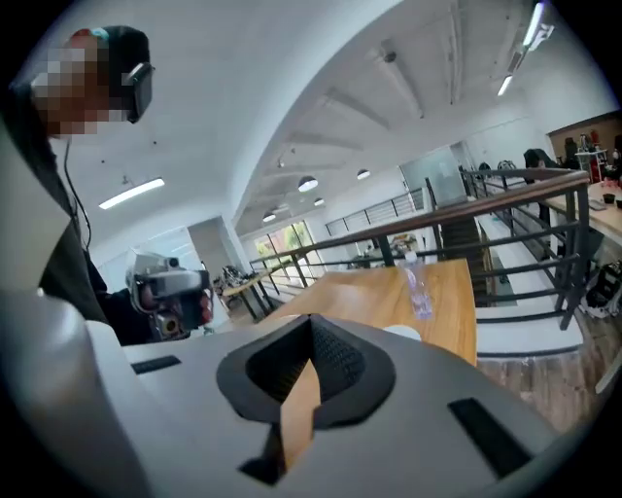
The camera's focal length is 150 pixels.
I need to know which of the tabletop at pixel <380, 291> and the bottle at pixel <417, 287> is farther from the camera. The tabletop
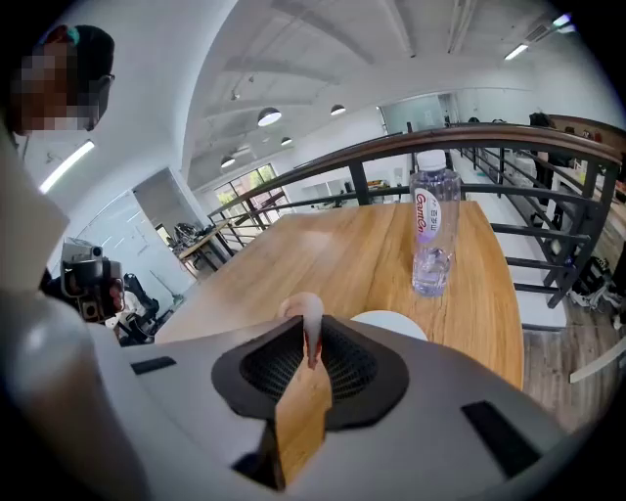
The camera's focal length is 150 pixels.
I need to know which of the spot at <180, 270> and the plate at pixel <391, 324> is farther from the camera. The spot at <180, 270>
